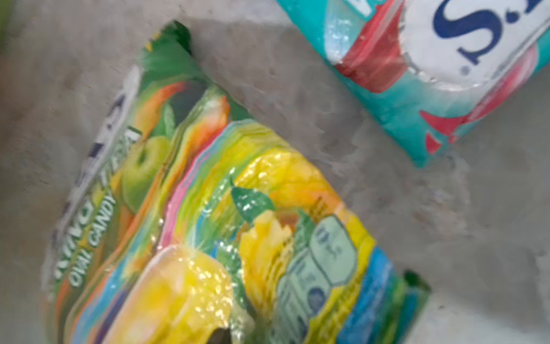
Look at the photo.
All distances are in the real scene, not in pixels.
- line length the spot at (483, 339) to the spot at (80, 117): 20.0 cm
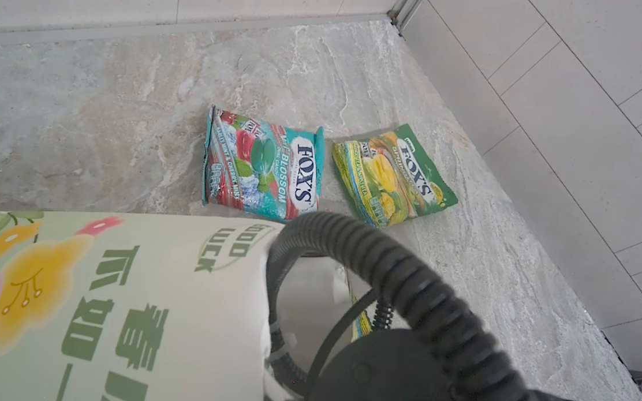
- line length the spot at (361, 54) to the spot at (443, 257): 35.7 cm
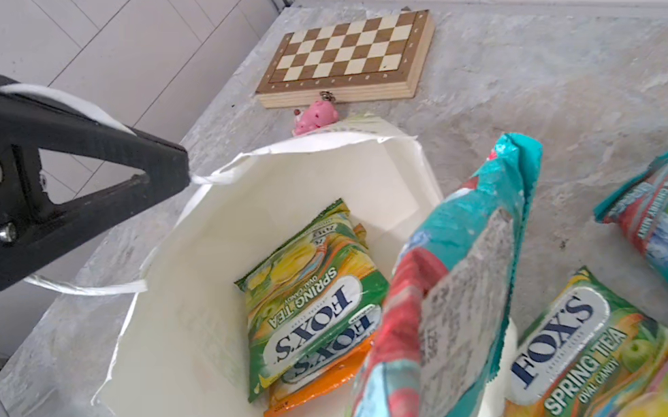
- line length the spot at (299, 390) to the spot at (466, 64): 40.1 cm
